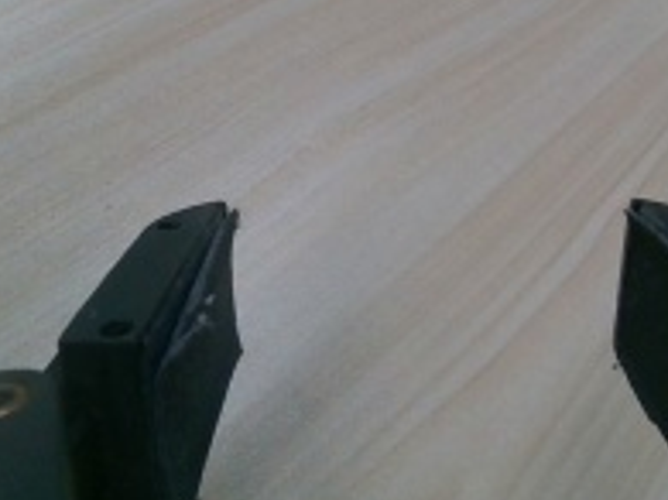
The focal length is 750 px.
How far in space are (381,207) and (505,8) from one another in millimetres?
91

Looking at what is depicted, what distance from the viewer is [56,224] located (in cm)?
16.0

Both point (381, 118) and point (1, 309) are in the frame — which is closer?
point (1, 309)

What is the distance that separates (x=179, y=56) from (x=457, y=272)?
8.9 cm

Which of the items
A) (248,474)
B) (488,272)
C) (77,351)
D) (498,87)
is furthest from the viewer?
(498,87)

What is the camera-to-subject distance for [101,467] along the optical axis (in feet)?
0.24

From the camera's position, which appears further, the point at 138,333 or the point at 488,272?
the point at 488,272

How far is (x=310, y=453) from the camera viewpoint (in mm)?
148

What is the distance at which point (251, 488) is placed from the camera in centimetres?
14.2

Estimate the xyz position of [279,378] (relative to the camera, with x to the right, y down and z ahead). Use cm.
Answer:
(-1.1, 2.6, 15.4)

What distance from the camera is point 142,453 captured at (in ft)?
0.23

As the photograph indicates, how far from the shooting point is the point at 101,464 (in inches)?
2.83

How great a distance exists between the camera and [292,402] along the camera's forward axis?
152 mm

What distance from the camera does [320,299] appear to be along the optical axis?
0.17 metres

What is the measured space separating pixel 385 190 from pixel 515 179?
0.04 m

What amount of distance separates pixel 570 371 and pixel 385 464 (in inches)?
1.96

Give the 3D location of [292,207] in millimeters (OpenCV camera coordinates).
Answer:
(-9, -10, 175)

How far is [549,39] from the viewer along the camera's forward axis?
226 mm

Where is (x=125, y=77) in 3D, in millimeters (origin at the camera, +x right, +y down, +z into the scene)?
(-51, -43, 183)

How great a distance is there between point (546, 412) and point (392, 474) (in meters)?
0.04

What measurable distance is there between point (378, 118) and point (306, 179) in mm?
30

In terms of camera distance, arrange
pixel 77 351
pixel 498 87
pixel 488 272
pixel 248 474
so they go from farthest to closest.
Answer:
pixel 498 87 → pixel 488 272 → pixel 248 474 → pixel 77 351
